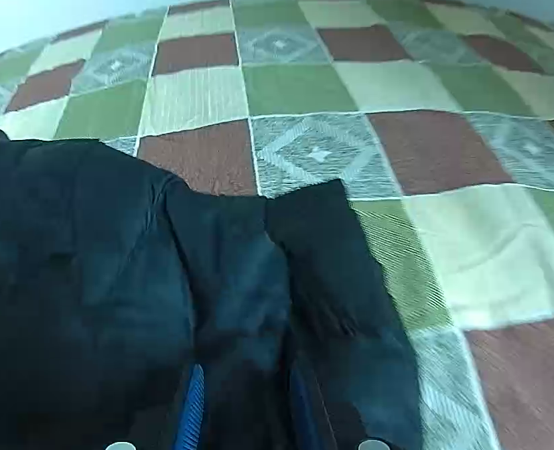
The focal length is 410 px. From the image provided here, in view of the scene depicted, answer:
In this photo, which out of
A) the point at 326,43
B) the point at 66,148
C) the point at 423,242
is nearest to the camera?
the point at 66,148

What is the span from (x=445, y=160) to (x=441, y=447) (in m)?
0.221

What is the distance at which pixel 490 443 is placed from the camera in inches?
6.32

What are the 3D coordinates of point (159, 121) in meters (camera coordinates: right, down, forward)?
(-0.108, -0.098, 0.365)

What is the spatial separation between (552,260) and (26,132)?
1.634 ft

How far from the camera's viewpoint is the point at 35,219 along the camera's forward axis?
0.160m

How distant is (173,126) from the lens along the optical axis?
35.8cm

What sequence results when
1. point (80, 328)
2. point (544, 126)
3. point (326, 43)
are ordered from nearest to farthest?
point (80, 328) < point (544, 126) < point (326, 43)

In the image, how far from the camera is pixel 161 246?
0.533 feet

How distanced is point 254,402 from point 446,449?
0.106 meters

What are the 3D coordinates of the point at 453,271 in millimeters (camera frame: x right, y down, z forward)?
(109, 26, 237)

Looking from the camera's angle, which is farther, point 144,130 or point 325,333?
point 144,130

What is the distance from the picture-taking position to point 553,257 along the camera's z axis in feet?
0.780

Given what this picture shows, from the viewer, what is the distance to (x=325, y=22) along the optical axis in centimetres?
51.6

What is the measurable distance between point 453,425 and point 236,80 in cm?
36.6

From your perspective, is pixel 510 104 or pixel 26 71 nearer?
pixel 510 104

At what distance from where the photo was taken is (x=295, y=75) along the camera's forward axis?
0.410m

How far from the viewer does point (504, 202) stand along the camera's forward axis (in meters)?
0.275

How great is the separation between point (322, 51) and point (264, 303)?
38.2 centimetres

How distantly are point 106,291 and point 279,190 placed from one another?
0.168m

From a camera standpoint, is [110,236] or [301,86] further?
[301,86]

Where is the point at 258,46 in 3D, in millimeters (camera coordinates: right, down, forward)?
(-20, -216, 464)

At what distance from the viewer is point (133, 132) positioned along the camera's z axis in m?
0.357
